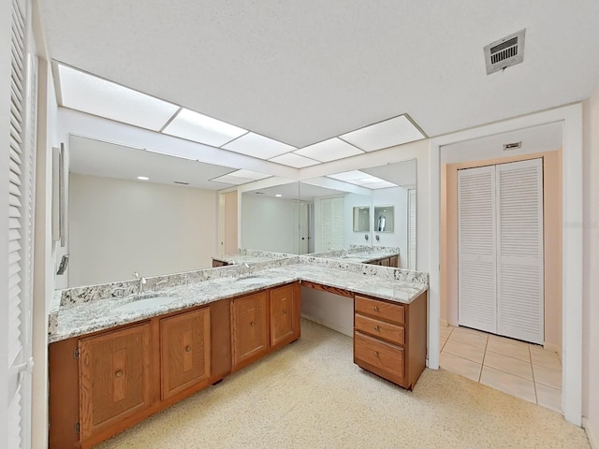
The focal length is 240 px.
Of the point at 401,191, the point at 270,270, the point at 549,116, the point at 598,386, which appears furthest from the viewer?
the point at 270,270

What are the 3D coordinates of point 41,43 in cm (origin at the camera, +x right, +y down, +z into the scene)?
(-126, -88, 115)

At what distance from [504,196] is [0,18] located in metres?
4.08

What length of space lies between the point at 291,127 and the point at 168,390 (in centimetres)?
236

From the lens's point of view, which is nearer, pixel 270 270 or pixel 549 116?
pixel 549 116

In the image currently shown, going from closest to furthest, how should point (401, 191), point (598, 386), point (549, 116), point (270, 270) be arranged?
point (598, 386), point (549, 116), point (401, 191), point (270, 270)

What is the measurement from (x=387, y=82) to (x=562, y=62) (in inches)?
35.8

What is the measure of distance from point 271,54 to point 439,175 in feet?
6.55

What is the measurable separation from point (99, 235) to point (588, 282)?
12.2ft

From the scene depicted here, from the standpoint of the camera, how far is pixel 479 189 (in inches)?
124

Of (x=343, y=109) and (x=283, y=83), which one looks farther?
(x=343, y=109)

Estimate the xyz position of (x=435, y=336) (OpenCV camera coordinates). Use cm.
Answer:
(136, 112, 236)

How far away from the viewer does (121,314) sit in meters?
1.61

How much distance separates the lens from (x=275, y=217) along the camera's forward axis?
3.65m

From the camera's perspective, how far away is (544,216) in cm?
273

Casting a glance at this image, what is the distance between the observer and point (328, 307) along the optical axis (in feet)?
10.9

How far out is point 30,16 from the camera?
0.95 m

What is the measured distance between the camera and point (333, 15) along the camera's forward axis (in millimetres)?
1035

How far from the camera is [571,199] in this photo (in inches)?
68.1

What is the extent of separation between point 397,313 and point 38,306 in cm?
231

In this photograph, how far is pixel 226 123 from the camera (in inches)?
82.6

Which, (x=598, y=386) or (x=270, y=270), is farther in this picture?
(x=270, y=270)

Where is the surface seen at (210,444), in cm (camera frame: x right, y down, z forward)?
(-58, 143, 153)
